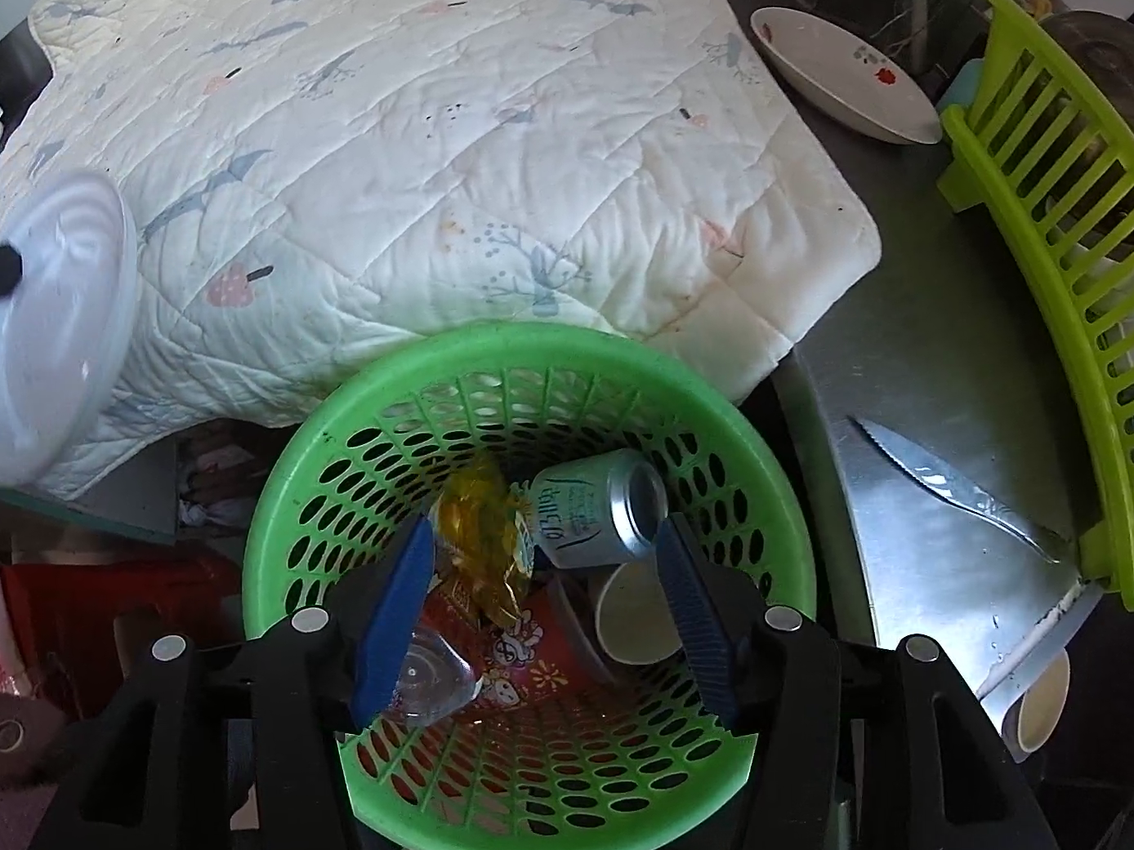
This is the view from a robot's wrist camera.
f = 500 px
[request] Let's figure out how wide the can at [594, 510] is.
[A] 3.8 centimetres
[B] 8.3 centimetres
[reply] [B]
